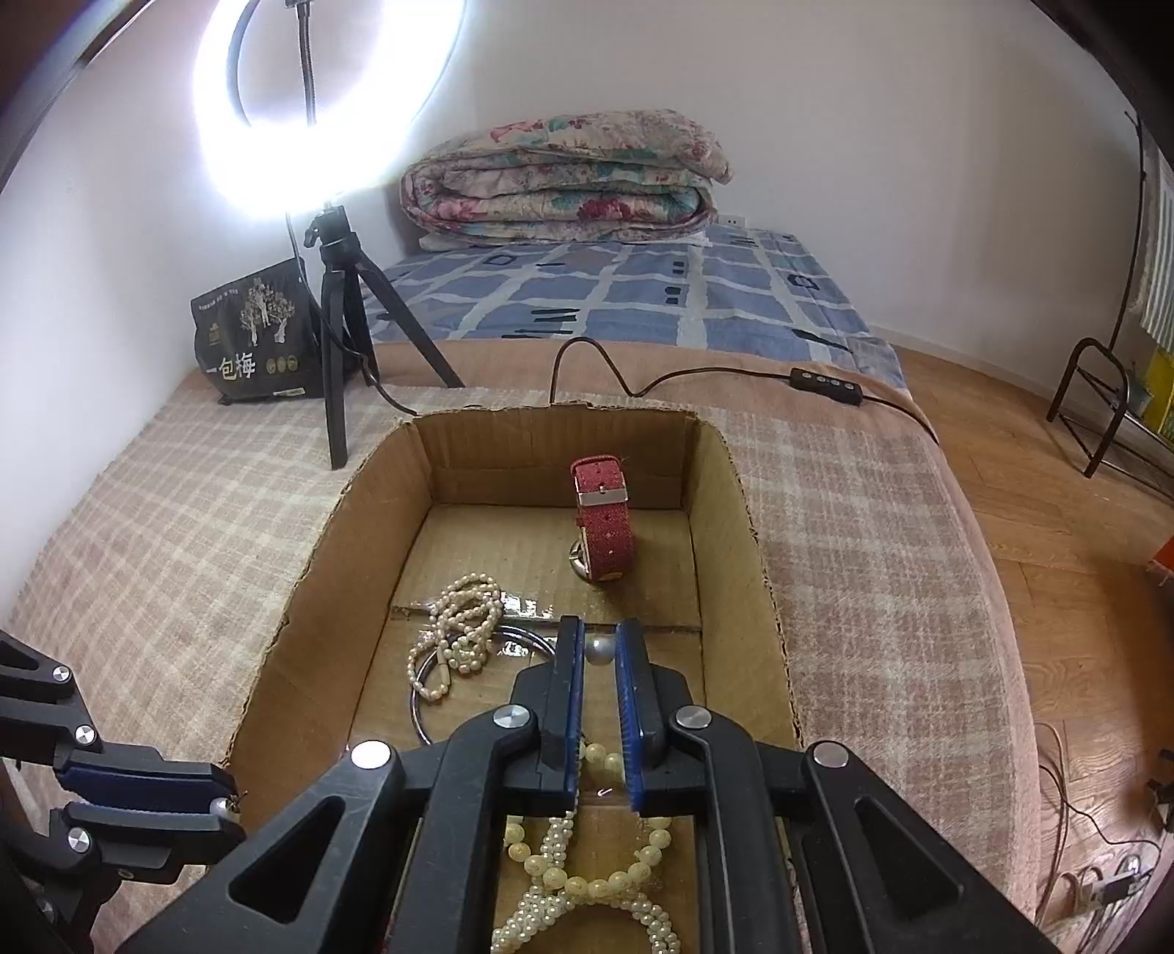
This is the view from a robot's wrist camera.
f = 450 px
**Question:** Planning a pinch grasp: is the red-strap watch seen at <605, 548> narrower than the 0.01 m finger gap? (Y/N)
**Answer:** N

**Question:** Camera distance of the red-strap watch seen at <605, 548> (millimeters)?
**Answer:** 180 mm

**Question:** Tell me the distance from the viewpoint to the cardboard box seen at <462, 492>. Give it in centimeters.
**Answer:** 25.7 cm

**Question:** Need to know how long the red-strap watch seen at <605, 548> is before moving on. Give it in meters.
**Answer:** 0.053 m

